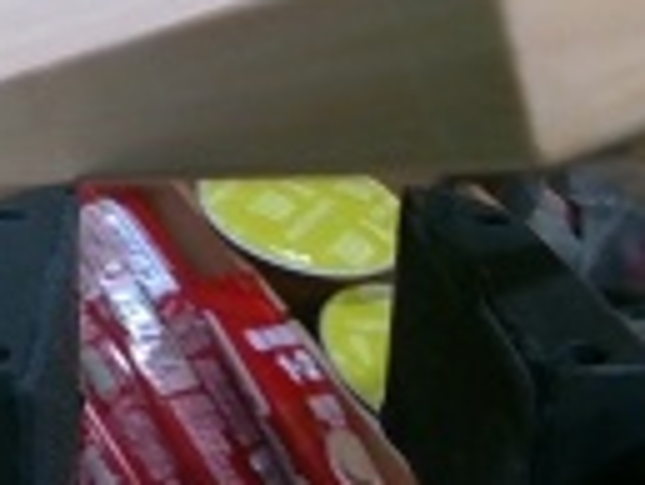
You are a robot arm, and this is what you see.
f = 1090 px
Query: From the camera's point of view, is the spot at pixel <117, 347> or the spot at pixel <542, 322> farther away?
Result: the spot at pixel <117, 347>
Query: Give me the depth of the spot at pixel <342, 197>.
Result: around 27.3 cm
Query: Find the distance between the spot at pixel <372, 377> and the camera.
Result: around 23.5 cm
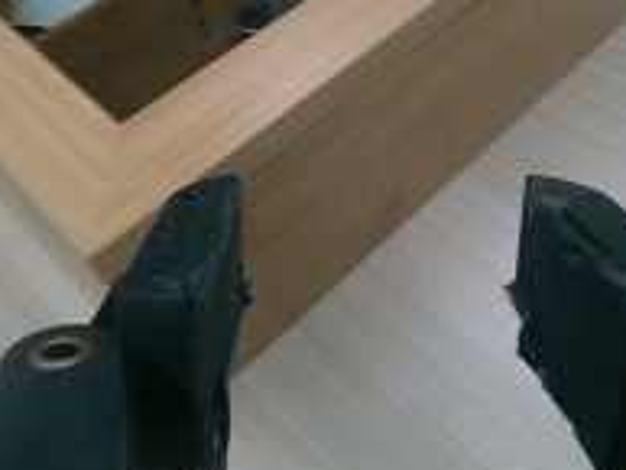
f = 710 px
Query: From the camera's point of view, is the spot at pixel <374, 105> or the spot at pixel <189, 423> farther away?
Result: the spot at pixel <374, 105>
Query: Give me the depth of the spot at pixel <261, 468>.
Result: around 19.7 cm
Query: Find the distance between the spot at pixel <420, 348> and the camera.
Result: around 21.1 cm
